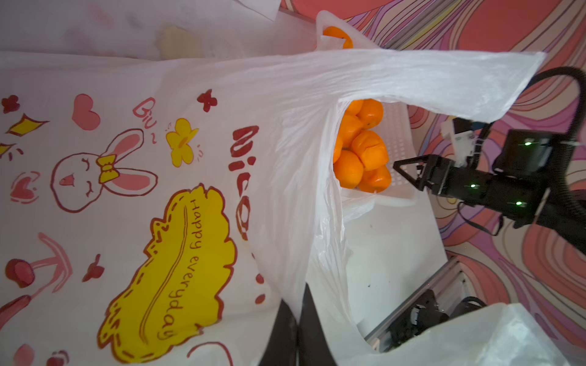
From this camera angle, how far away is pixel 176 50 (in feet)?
1.081

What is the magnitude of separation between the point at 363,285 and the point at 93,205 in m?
0.456

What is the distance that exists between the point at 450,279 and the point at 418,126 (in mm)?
475

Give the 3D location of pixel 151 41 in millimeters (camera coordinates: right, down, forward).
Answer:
(-217, -197, 311)

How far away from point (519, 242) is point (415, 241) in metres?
0.269

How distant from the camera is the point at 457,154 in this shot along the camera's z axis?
389 mm

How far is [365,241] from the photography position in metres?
0.470

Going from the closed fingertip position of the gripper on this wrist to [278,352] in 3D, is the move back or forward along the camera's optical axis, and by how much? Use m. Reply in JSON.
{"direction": "back", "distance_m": 0.036}

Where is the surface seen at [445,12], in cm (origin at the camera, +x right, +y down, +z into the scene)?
(46.7, -48.7, 63.3)

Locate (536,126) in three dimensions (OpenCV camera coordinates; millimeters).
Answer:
(598, -124, 504)

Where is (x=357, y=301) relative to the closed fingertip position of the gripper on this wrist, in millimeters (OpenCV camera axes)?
(130, 183, 325)

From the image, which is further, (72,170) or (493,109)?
(72,170)

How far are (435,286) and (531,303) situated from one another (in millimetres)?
241

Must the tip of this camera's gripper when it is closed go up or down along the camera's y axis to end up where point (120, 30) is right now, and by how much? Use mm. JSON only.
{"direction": "up", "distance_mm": 249}

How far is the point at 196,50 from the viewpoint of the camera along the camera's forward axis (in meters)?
0.348

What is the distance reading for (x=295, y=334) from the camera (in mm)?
68

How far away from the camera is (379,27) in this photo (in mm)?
675

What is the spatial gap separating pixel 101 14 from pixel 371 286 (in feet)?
2.083

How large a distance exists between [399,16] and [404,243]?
0.656 m

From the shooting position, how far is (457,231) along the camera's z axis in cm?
66.8

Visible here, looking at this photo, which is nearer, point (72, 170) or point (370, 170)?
point (72, 170)

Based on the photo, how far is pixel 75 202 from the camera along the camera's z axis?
18.1 cm

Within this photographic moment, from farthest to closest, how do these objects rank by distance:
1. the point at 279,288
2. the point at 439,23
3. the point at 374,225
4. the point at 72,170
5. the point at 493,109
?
the point at 439,23 → the point at 374,225 → the point at 72,170 → the point at 493,109 → the point at 279,288

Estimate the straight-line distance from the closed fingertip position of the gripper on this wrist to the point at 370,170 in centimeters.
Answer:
37.5

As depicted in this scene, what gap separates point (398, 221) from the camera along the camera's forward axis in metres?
0.553

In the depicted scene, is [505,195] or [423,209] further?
[423,209]

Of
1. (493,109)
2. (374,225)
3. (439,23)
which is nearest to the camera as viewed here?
(493,109)
